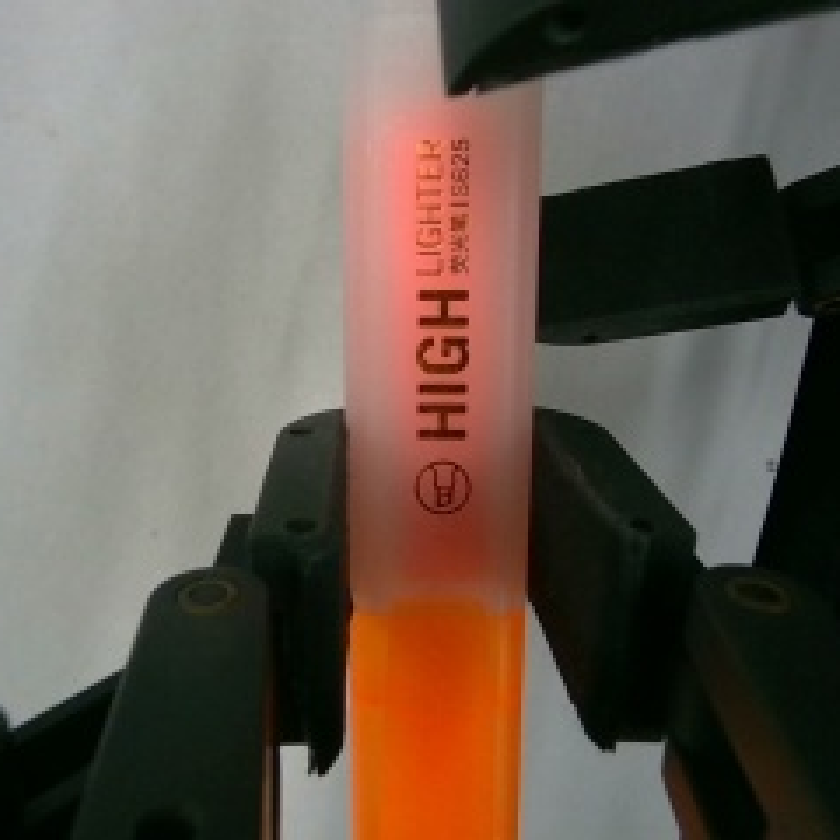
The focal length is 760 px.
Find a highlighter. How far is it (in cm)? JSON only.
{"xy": [439, 148], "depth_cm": 7.8}
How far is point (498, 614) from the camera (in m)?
0.085
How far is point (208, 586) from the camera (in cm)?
7.0
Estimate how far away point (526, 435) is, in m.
0.085
